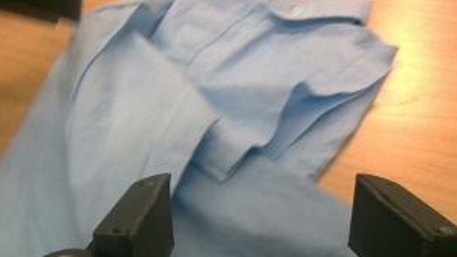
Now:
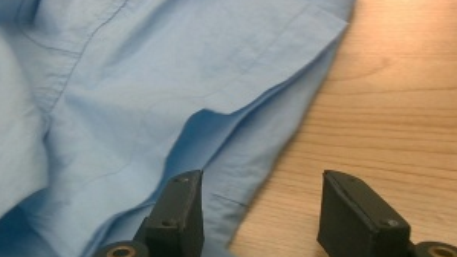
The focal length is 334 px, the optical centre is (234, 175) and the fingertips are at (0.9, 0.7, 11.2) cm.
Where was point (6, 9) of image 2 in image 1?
[140, 23]
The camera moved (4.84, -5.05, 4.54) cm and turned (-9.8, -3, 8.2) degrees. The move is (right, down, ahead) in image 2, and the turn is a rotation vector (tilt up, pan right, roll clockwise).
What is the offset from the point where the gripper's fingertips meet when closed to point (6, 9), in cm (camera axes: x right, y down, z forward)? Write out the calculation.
Match in image 1: (140, 23)
Lens distortion: small
With the camera's turn undone = (140, 23) rotated by (9.8, 3, -8.2) degrees = (124, -33)
Shift in x = 124 − 6 = 118 px
Pixels from centre = 124 − 234 = -110 px
Depth = (focal length × move right − pixels from centre × move ahead) ÷ shift = (334 × 4.84 − (-110) × 4.54) ÷ 118 = (1616.56 − (-499.4)) ÷ 118 = 2115.96 ÷ 118 = 17.9 cm
Right of the camera = (x − centre x) × depth ÷ focal length = (6 − 234) × 17.9 ÷ 334 = -12.2 cm
Down from the camera = (y − centre y) × depth ÷ focal length = (9 − 175) × 17.9 ÷ 334 = -8.9 cm
Offset = (right, down, depth) − fingertips = (-12.2, -8.9, 17.9) − (0.9, 0.7, 11.2) = (-13.1, -9.6, 6.7) cm
If I closed now, would that point be between the fingertips? no
